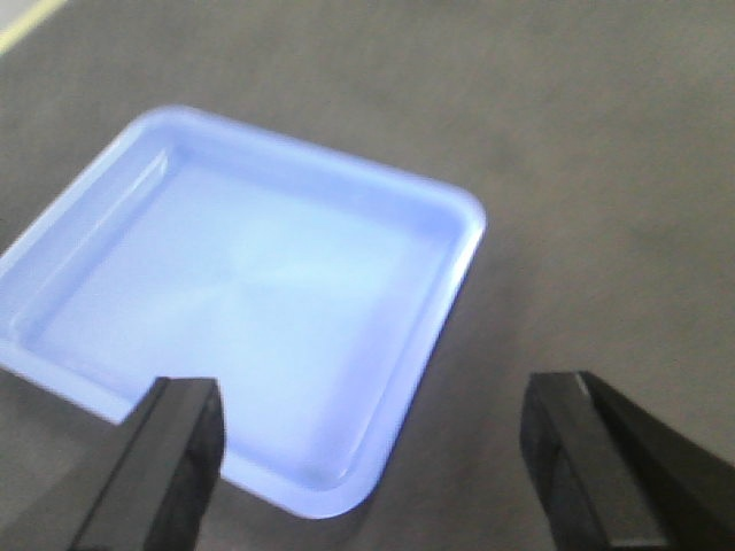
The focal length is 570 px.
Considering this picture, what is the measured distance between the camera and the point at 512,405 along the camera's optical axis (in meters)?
0.382

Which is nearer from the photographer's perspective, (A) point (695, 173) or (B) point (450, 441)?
(B) point (450, 441)

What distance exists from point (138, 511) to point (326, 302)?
0.366 meters

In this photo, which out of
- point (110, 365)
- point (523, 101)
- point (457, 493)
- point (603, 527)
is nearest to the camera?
point (603, 527)

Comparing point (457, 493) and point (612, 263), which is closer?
point (457, 493)

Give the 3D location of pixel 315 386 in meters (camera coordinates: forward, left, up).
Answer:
(0.406, 0.037, -0.093)

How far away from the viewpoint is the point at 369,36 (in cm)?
66.5

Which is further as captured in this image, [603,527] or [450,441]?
[450,441]

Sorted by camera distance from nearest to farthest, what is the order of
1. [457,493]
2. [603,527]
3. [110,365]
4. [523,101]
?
[603,527], [457,493], [110,365], [523,101]

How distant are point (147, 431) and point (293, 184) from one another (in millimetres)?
428

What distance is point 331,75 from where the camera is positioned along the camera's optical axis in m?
0.628

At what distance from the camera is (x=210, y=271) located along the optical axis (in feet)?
1.589

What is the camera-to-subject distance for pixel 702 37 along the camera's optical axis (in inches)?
23.51

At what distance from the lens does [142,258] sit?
1.632 ft

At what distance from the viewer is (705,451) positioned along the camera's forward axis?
0.291 ft

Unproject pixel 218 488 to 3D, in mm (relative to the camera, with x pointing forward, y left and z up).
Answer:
(373, 97, -152)

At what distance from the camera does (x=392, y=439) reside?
350mm

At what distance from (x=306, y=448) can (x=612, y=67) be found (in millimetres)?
479

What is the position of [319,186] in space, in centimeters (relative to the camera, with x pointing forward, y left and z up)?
(50.1, 4.1, 6.2)

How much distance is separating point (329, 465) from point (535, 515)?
0.130m

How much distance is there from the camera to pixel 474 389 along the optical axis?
0.392 m

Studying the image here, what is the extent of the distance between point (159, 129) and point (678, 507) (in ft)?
1.796

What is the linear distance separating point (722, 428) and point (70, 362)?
460 mm
